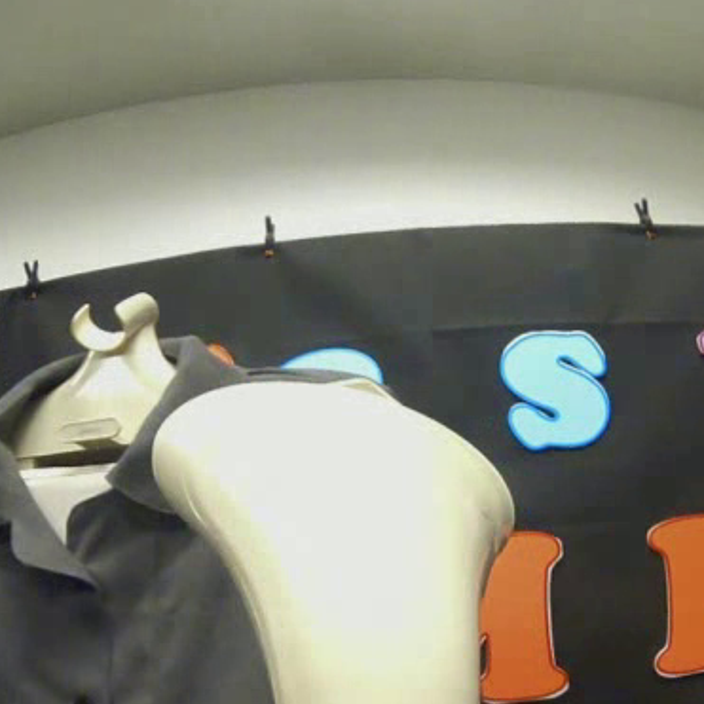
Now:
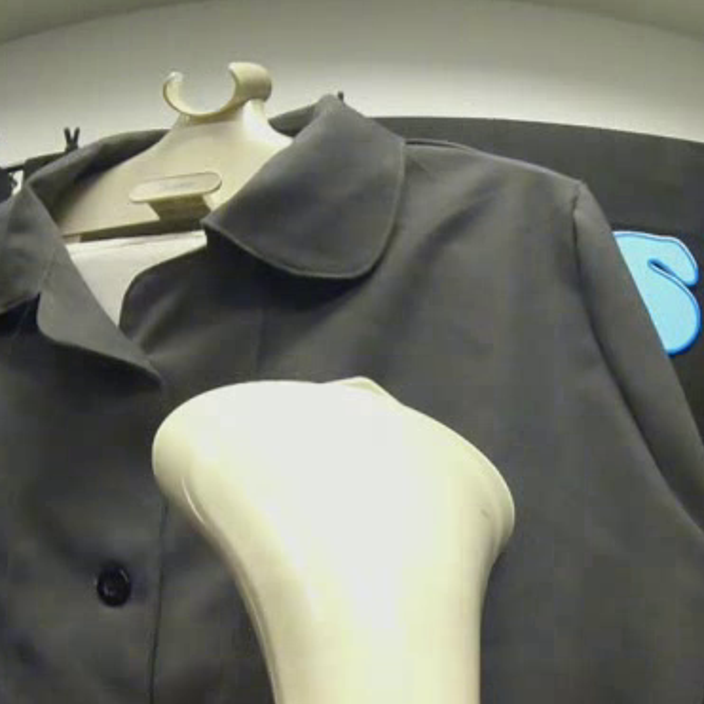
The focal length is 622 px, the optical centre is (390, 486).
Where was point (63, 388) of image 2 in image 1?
[37, 582]
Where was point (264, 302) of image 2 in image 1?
[158, 526]
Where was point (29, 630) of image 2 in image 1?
out of view
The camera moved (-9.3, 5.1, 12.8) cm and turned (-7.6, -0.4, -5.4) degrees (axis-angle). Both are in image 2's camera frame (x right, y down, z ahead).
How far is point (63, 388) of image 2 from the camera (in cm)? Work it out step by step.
Same point in image 1: (37, 582)
Lens distortion: too large to triangulate
Estimated depth: about 23.1 cm
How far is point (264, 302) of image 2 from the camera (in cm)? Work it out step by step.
Same point in image 1: (158, 526)
Lens distortion: too large to triangulate
Estimated depth: about 23.7 cm
